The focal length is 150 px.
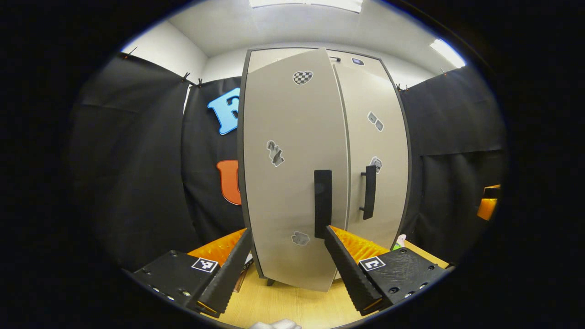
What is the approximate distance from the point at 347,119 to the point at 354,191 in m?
0.157

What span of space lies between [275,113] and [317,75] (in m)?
0.136

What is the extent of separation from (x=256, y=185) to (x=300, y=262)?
0.260 metres

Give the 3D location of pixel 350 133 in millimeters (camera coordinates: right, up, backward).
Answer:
(109, 70, -251)

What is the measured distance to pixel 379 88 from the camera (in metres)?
0.304

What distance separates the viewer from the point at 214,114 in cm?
83.3

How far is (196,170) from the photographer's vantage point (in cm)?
81.1

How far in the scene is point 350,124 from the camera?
0.252 m

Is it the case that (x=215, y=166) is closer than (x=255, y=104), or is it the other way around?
(x=255, y=104)

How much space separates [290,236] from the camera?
309 mm

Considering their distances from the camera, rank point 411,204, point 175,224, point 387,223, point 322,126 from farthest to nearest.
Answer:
point 411,204 > point 175,224 > point 387,223 > point 322,126

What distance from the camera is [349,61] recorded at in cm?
36.0

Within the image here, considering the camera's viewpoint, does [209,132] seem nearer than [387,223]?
No

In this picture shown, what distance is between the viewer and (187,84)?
2.262 feet

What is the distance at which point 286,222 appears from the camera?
1.022ft

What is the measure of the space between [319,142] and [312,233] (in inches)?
8.47

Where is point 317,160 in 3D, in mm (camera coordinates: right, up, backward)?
(48, 13, -272)

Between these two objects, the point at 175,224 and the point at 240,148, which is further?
the point at 175,224

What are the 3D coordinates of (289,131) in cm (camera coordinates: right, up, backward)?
(-0.6, 8.3, -29.4)

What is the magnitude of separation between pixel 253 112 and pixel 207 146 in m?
0.668

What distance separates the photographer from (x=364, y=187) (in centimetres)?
26.6

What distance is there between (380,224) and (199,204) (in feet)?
3.327

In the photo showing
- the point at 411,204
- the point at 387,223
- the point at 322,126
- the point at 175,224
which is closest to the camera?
the point at 322,126
